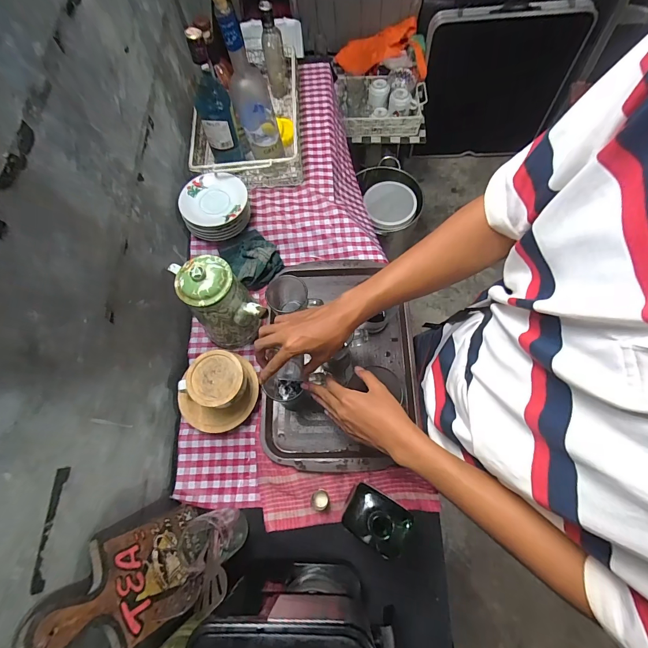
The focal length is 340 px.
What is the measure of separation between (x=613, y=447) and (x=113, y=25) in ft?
2.857

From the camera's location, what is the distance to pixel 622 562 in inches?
9.52

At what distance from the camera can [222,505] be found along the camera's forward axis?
624mm

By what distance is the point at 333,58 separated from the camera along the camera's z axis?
1.536 m

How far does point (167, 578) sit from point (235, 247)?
0.626 metres

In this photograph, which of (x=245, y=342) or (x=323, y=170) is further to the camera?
(x=323, y=170)

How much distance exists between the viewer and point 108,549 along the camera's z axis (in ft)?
1.492

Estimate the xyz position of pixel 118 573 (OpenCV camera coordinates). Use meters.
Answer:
(-0.271, 0.328, 0.446)

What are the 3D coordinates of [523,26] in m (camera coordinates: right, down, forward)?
(0.791, -1.181, 1.347)

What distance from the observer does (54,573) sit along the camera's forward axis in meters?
0.391

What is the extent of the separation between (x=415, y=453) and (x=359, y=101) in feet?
4.523

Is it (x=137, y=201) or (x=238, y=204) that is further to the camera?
(x=238, y=204)

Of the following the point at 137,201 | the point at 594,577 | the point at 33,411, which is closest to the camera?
the point at 594,577

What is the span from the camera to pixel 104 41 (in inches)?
21.43

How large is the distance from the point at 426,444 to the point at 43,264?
49.9cm

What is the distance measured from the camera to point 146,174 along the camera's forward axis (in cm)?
65.5

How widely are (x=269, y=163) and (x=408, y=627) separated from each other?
3.000 feet

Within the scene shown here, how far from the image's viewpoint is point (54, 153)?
430 mm

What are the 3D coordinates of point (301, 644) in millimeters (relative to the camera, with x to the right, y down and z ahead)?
(-22, 322, 341)

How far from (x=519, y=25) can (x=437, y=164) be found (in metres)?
0.623

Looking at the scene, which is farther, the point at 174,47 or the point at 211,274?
the point at 174,47

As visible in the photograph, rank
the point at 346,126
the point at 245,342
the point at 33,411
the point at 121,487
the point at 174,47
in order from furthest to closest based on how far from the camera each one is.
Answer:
the point at 346,126 → the point at 174,47 → the point at 245,342 → the point at 121,487 → the point at 33,411

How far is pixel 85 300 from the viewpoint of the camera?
1.538 feet
